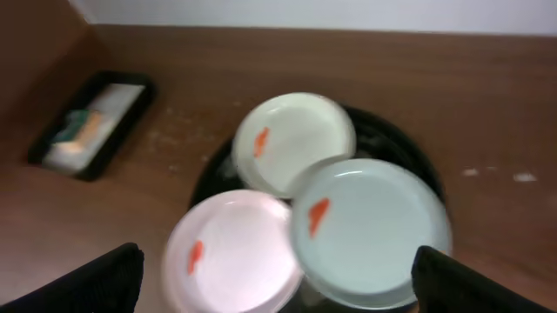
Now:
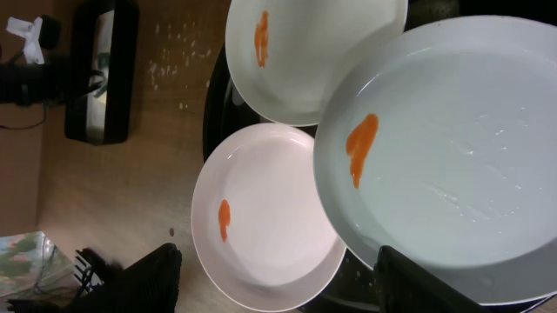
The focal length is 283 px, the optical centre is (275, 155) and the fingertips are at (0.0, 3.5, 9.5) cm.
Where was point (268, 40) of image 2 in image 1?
[265, 143]
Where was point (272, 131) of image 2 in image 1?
[255, 197]
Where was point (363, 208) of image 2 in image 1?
[314, 254]
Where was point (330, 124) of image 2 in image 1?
[300, 199]
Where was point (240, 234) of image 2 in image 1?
[207, 270]
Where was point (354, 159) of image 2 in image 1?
[312, 222]
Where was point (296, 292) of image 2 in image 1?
out of view
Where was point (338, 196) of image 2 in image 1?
[299, 244]
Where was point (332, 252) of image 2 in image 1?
[282, 291]
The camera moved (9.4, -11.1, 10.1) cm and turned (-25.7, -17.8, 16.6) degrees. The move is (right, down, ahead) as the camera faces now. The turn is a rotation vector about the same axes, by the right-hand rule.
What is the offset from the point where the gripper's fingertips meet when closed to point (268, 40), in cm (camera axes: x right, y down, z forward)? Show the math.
Same point in image 1: (265, 143)
Lens distortion: small
With the camera's turn undone = (265, 143) rotated by (25.7, 17.8, -16.6) degrees = (335, -9)
Shift in x = 335 - 268 = 67 px
Pixels from centre = 335 - 275 = 60 px
Depth = (focal length * move right - pixels from centre * move ahead) / shift = (283 * 9.4 - 60 * 10.1) / 67 = (2660.2 - 606) / 67 = 2054.2 / 67 = 30.7 cm
Right of the camera = (x - centre x) * depth / focal length = (268 - 275) * 30.7 / 283 = -0.8 cm
Down from the camera = (y - centre y) * depth / focal length = (40 - 155) * 30.7 / 283 = -12.5 cm
Offset = (right, down, depth) - fingertips = (-0.8, -12.5, 30.7) - (0.0, 3.5, 9.5) = (-0.8, -16.0, 21.2) cm
Between the fingers? no
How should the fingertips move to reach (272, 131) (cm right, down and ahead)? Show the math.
Same point in image 1: (255, 197)
Lens distortion: small
With the camera's turn undone = (255, 197) rotated by (25.7, 17.8, -16.6) degrees = (340, 58)
Shift in y = 58 - 131 = -73 px
Pixels from centre = 58 - 155 = -97 px
Depth = (focal length * move down - pixels from centre * move ahead) / shift = (283 * (-11.1) - (-97) * 10.1) / (-73) = (-3141.3 - (-979.7)) / (-73) = -2161.6 / (-73) = 29.6 cm
Right of the camera = (x - centre x) * depth / focal length = (272 - 275) * 29.6 / 283 = -0.3 cm
Down from the camera = (y - centre y) * depth / focal length = (131 - 155) * 29.6 / 283 = -2.5 cm
Offset = (right, down, depth) - fingertips = (-0.3, -2.5, 29.6) - (0.0, 3.5, 9.5) = (-0.3, -6.0, 20.1) cm
Between the fingers? no
